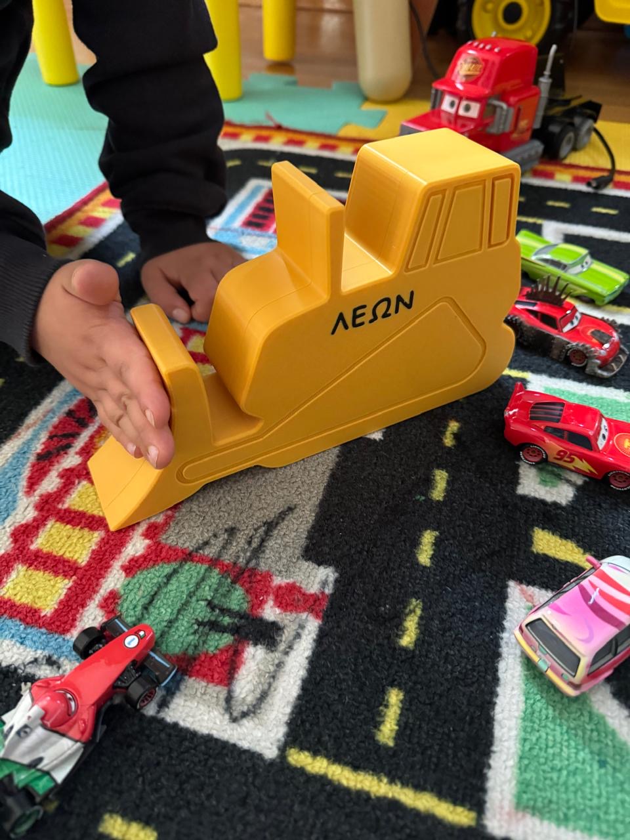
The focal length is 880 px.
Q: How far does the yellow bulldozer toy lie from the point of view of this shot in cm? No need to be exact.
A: around 34cm
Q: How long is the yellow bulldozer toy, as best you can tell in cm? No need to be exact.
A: around 21cm
